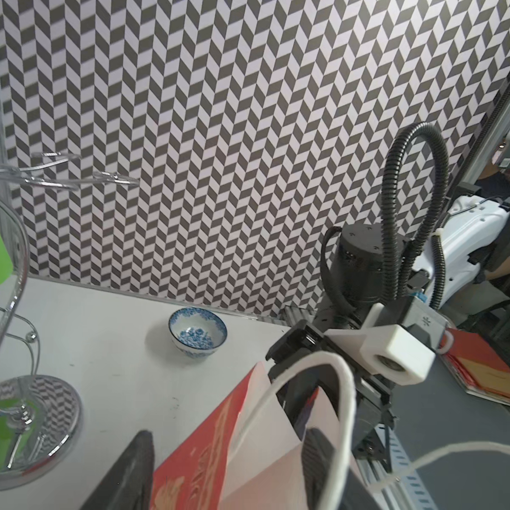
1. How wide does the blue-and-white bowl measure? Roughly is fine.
0.11 metres
